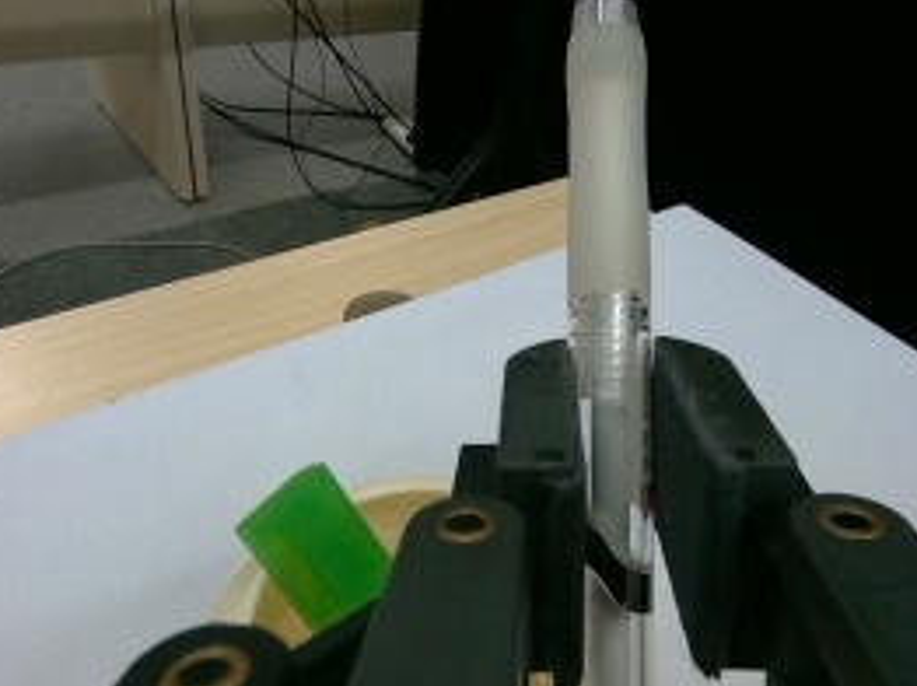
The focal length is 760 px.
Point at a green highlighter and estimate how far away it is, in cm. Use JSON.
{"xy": [306, 533], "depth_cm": 16.6}
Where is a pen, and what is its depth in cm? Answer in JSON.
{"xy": [607, 246], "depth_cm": 8.7}
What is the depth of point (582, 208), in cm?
8.8
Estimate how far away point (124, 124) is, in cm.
181.0
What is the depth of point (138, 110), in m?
1.70
